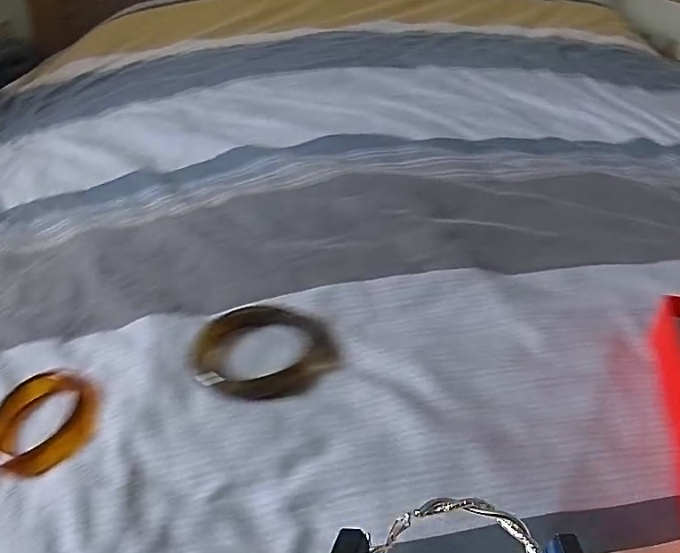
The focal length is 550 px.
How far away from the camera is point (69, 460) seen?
263 millimetres

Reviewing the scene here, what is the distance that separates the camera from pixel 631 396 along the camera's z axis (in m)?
0.268

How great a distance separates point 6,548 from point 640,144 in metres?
0.704

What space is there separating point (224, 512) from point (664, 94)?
0.988 meters

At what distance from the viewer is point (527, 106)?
679 millimetres

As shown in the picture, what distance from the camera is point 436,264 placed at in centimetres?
36.8

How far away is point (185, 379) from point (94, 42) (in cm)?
125.5

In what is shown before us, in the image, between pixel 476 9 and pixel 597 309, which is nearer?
pixel 597 309

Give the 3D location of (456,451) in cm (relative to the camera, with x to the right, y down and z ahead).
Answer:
(5.5, 8.2, 24.6)

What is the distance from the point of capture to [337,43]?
3.347 ft

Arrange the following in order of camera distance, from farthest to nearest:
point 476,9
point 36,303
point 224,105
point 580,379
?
point 476,9 > point 224,105 > point 36,303 > point 580,379

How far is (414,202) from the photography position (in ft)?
1.452

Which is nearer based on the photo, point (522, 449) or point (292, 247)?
point (522, 449)

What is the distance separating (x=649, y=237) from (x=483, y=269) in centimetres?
15.9

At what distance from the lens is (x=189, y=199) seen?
49.4 centimetres

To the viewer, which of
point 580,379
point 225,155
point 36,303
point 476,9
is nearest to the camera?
point 580,379

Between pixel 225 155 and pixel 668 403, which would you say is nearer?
pixel 668 403

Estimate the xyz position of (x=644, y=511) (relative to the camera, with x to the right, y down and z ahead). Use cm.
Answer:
(14.2, 10.7, 21.0)

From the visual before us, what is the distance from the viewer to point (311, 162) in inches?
20.59

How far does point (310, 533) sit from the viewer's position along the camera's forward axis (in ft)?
0.718

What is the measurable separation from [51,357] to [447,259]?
0.281 metres

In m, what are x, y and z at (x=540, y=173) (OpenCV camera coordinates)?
(0.185, -0.104, 0.496)

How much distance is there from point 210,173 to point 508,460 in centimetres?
41.0
